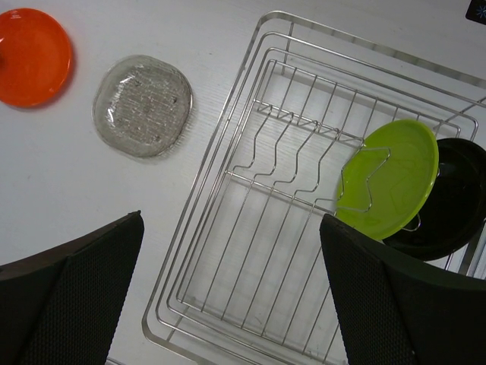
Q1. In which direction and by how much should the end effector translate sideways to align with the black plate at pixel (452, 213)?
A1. Right 225 mm

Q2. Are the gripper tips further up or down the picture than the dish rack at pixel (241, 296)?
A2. Up

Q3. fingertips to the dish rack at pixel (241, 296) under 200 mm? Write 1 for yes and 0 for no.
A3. 0

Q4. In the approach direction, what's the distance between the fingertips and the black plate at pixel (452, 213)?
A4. 93 mm

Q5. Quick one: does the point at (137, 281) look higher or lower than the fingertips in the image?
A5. Lower

